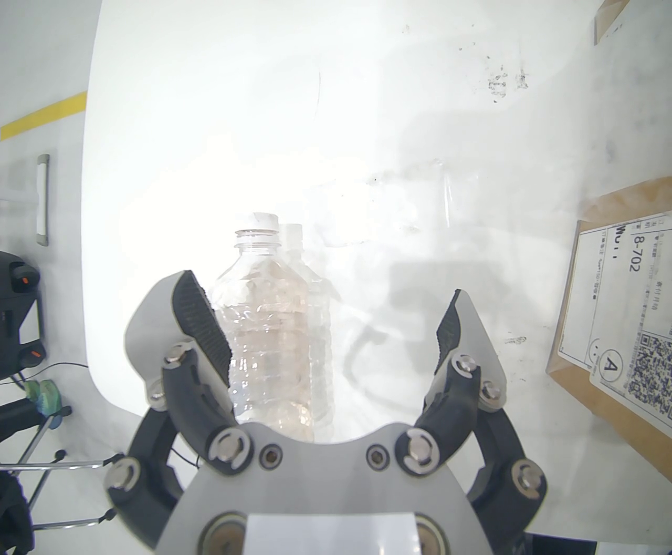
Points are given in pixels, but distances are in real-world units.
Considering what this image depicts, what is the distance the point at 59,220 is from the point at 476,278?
1842 mm

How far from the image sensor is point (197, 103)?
0.21 metres

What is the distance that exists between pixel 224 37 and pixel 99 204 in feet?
0.69

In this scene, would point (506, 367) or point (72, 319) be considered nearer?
point (506, 367)

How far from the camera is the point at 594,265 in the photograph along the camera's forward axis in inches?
5.23

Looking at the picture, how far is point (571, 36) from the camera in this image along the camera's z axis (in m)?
0.13

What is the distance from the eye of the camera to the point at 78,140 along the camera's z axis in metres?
1.12

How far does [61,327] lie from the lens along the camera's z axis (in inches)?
50.10

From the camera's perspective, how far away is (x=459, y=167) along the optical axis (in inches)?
6.38

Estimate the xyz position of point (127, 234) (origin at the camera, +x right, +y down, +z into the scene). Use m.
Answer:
(-0.206, -0.048, 0.250)

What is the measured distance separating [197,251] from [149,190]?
0.267 feet

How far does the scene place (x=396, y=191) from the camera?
0.17 meters

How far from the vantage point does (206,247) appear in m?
0.22

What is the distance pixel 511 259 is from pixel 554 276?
28 millimetres

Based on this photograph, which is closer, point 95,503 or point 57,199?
point 57,199

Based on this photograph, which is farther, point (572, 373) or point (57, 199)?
point (57, 199)

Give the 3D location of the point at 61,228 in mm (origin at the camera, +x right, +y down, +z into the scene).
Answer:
(-1375, -268, 1201)

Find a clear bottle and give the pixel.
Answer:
[268, 325]
